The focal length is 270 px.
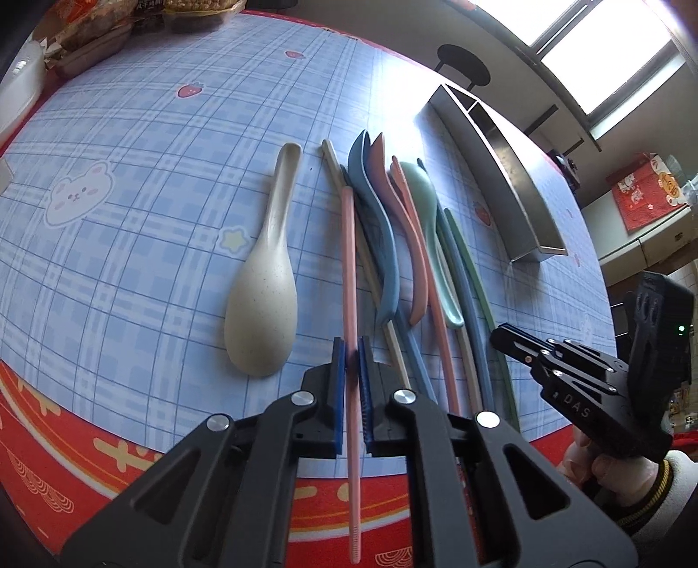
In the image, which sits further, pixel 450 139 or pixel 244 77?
pixel 450 139

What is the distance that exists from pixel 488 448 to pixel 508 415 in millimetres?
180

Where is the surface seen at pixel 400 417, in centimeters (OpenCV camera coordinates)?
(1.5, 4.0, 7.1)

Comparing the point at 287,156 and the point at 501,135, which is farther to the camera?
the point at 501,135

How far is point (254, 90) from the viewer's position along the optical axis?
202 millimetres

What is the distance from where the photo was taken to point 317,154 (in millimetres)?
198

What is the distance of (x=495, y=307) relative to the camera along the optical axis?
0.704ft

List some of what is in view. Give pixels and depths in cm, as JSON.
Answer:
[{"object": "pink chopstick", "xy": [349, 262], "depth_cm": 13.8}, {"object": "cream spoon", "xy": [266, 280], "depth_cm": 13.0}]

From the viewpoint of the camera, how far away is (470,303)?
0.189 m

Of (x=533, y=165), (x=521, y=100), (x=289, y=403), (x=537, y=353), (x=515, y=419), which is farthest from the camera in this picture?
(x=521, y=100)

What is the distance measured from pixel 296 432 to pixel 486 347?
180 mm

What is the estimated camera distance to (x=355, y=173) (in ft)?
0.576

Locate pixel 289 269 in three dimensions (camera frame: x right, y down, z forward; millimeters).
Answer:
(-32, -6, 143)

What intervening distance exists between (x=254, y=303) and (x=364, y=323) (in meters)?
0.068

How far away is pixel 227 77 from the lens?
0.649 feet

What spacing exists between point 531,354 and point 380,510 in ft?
0.481

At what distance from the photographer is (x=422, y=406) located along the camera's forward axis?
71mm

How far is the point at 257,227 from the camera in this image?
0.513 ft
